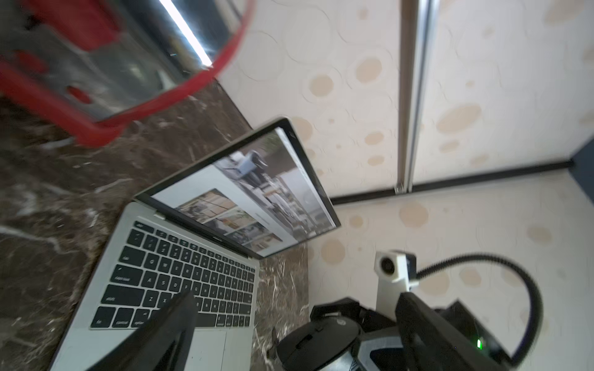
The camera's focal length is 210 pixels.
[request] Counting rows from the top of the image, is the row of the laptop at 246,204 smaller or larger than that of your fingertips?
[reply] Smaller.
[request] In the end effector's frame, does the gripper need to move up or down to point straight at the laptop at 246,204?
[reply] Down.
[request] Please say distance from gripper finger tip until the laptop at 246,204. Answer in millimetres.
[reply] Approximately 222 millimetres.
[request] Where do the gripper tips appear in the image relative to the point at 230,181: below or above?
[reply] Below.
